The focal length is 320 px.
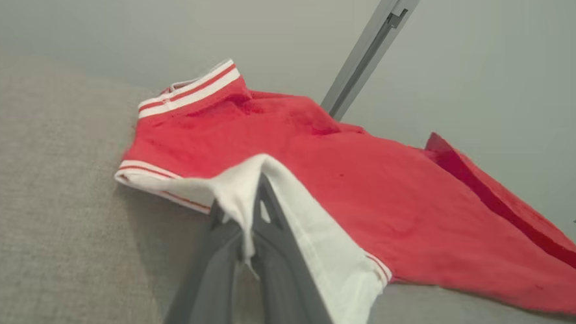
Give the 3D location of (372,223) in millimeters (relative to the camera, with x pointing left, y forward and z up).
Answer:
(-54, 213, -39)

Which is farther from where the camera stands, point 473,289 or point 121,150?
point 473,289

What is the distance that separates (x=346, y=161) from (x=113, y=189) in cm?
16.1

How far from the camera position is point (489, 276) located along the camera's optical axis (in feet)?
0.767

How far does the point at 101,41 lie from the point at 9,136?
0.403 m

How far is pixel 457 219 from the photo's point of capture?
0.860 ft

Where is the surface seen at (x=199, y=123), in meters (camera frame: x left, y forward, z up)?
(0.062, 0.216, 0.027)

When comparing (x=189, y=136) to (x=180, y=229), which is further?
(x=189, y=136)

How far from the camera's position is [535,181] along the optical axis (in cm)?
92.7

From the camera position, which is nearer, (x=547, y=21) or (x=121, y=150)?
(x=121, y=150)

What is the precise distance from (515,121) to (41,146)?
906mm

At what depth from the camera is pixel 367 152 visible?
25.9 centimetres

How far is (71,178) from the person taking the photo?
0.160m

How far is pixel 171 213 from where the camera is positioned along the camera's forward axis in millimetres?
172

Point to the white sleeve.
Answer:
(316,241)

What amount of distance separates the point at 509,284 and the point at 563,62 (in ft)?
2.242

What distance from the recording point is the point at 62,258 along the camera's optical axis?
0.125 meters

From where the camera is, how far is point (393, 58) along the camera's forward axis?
24.77 inches
